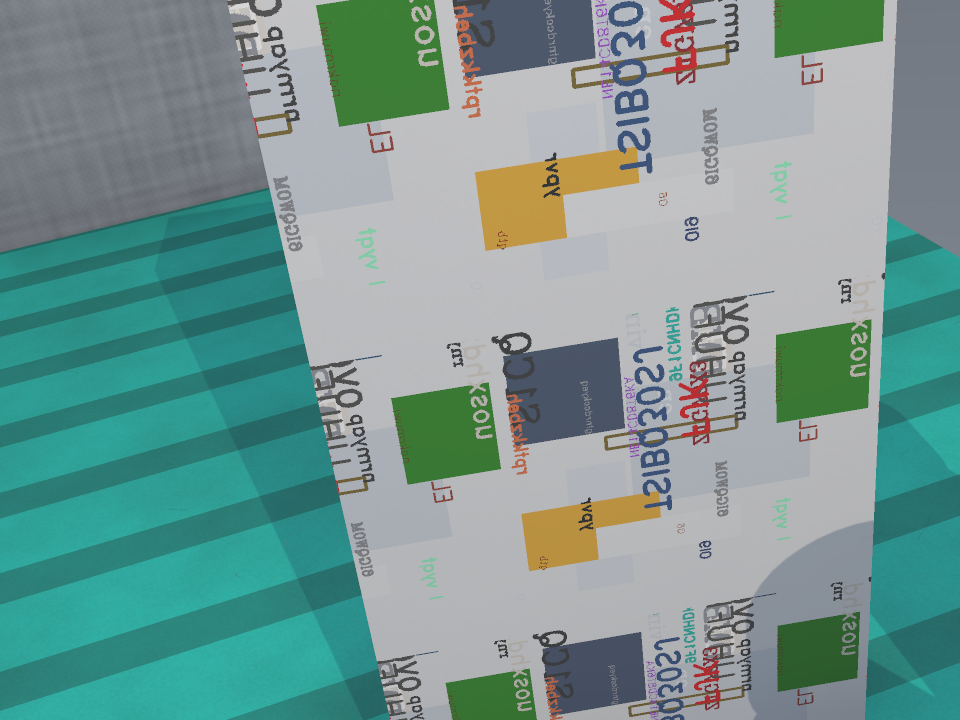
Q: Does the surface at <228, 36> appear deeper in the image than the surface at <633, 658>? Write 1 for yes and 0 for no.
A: 1
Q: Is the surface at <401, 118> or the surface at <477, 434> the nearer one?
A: surface at <401, 118>
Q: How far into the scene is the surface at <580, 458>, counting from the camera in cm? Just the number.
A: 20.8
